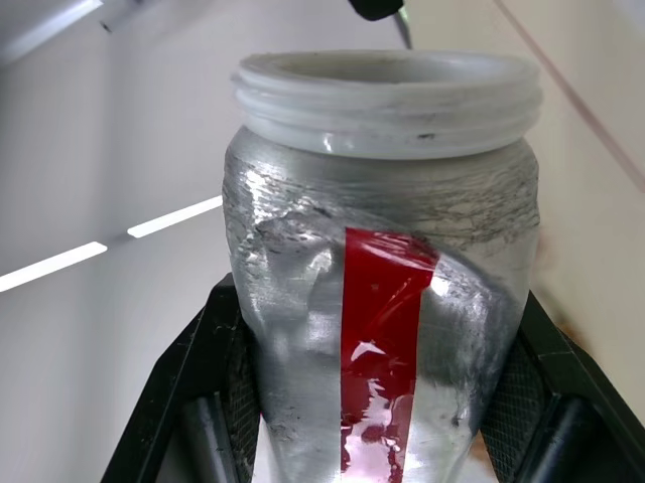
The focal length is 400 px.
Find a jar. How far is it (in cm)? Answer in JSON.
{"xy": [378, 303], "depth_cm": 5.7}
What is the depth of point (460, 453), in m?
0.075
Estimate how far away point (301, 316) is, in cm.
6.1
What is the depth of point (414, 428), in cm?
6.9
